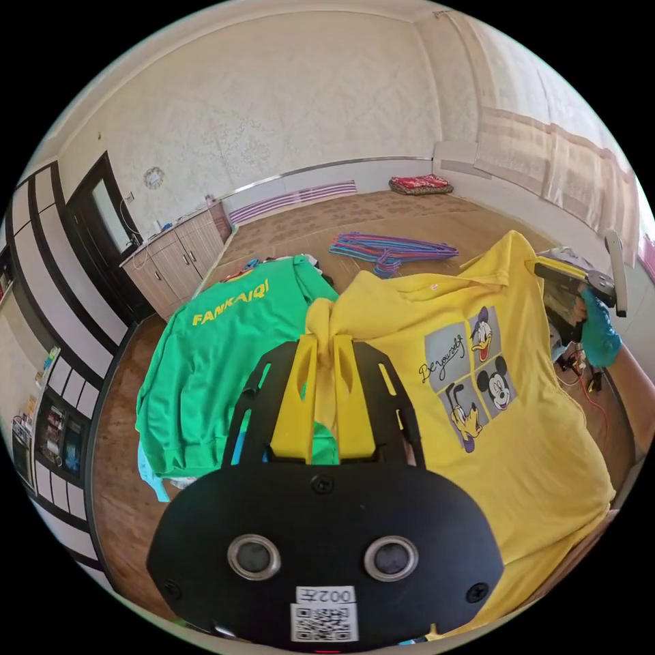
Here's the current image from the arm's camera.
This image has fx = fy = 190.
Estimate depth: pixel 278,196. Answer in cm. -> 168.2 cm.
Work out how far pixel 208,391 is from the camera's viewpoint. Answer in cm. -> 37.3 cm.
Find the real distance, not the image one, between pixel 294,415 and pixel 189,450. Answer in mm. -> 477 mm.
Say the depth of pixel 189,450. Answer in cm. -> 32.9 cm.
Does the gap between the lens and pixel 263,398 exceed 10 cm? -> No.
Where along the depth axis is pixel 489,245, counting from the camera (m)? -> 0.723 m.
